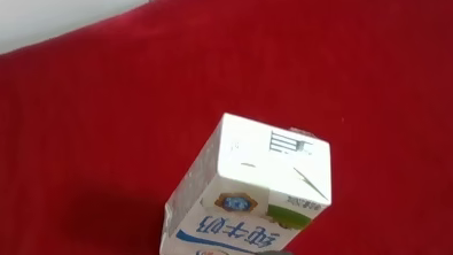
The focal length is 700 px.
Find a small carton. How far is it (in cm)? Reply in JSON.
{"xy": [257, 185], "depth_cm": 35.9}
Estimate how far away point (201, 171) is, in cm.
38.9
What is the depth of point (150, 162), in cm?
47.4
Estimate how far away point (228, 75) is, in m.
0.540
